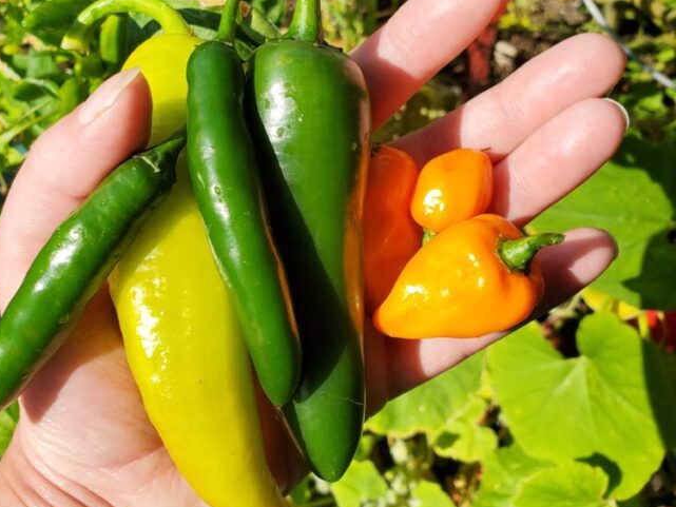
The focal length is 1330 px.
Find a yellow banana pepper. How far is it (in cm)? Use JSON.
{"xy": [196, 339], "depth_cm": 35.2}
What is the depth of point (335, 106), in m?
0.35
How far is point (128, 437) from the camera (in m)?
0.39
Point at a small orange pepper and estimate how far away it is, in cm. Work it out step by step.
Location: (467, 283)
Endpoints: (374, 326), (562, 237)
Size in pixels = sqrt((562 - 374)^2 + (326 - 237)^2) = 208 px
True size: about 5.8 cm
Distance = focal length * true size / size in pixels = 1330 * 5.8 / 208 = 37.1 cm
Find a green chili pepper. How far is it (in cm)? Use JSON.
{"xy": [311, 201], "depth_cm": 35.6}
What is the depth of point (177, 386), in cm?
35.1
